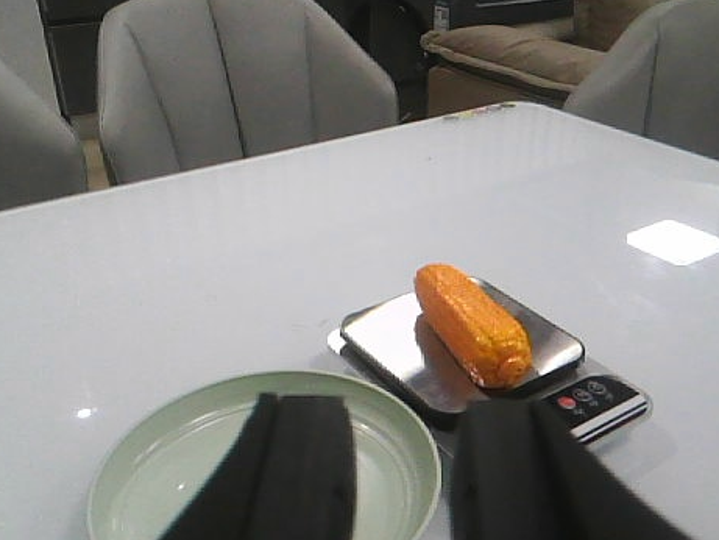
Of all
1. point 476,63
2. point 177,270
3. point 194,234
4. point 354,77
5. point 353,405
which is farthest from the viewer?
point 476,63

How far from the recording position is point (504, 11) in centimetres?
213.0

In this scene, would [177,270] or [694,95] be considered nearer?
[177,270]

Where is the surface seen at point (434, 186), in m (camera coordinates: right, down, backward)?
(0.088, -0.098, -0.896)

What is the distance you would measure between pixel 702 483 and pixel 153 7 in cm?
104.8

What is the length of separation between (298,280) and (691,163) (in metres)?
0.548

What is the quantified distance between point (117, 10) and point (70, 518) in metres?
0.930

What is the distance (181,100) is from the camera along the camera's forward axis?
1208 millimetres

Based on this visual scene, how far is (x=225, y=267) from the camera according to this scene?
73.0 centimetres

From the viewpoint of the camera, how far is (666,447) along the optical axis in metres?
0.495

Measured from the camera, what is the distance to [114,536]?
422 mm

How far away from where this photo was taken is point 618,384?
1.699 feet

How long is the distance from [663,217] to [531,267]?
0.194 meters

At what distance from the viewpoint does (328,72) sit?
4.152 ft

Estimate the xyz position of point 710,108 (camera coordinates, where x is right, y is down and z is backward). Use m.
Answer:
(0.547, -0.252, -1.170)

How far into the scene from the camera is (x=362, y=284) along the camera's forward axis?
693 millimetres

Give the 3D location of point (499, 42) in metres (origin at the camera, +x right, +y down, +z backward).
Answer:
(0.347, -0.560, -1.877)

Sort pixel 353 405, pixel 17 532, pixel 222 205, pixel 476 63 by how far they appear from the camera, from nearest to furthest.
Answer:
pixel 17 532 < pixel 353 405 < pixel 222 205 < pixel 476 63

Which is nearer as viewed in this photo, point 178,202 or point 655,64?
point 178,202

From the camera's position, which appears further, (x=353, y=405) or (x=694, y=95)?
(x=694, y=95)

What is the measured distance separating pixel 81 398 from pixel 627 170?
0.675m

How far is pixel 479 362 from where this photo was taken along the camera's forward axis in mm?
476

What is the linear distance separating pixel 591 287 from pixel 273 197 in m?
0.376
